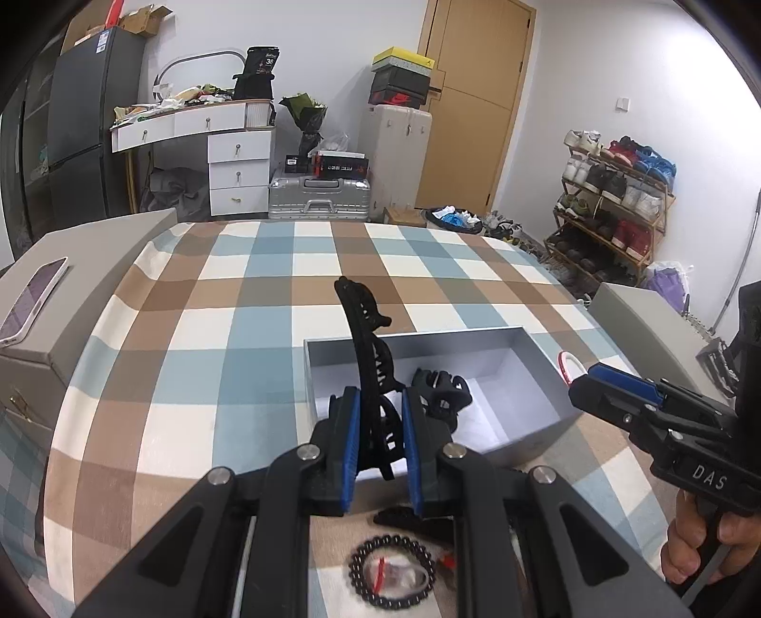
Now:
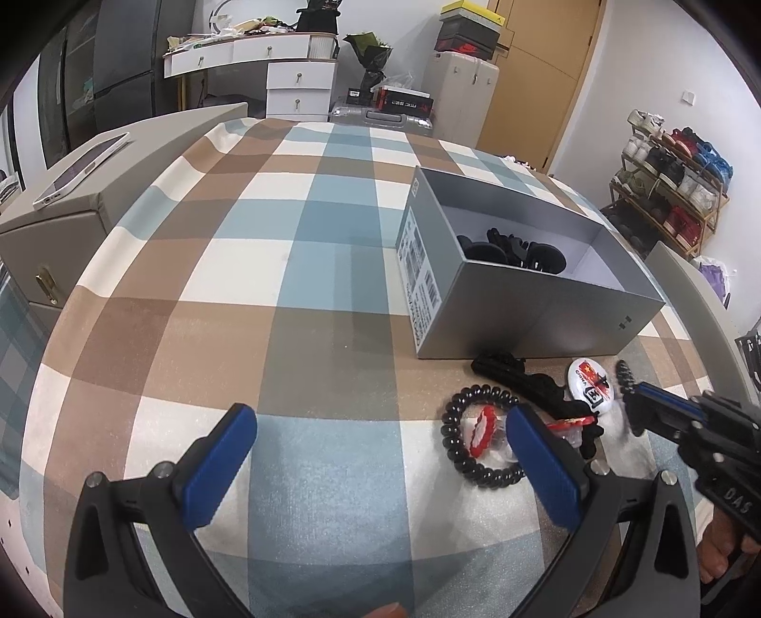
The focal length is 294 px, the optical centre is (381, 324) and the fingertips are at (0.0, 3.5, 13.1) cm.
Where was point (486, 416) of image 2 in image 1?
[380, 566]
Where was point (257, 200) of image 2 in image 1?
[184, 351]
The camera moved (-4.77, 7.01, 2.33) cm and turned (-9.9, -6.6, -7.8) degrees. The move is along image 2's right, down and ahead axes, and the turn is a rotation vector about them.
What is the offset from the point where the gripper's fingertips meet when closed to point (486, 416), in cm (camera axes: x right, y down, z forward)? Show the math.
In image 1: (380, 566)
Lens distortion: too large to triangulate
Depth by eye ~ 11.6 cm
Right of the camera ~ 4.5 cm
Down from the camera ~ 3.9 cm
Offset = (right, down, depth) - fingertips = (4.5, 3.9, 11.6) - (0.0, 3.5, 13.1) = (4.5, 0.4, -1.5) cm
If I closed now, would that point be between the fingertips? maybe
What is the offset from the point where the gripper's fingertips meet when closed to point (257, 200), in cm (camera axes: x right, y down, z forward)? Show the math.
In image 1: (184, 351)
Lens distortion: too large to triangulate
Depth by eye ~ 22.6 cm
Right of the camera ~ -10.9 cm
Down from the camera ~ -11.0 cm
Offset = (right, down, depth) - fingertips = (-10.9, -11.0, 22.6) - (0.0, 3.5, 13.1) = (-10.9, -14.5, 9.5) cm
If I closed now, would that point be between the fingertips? no
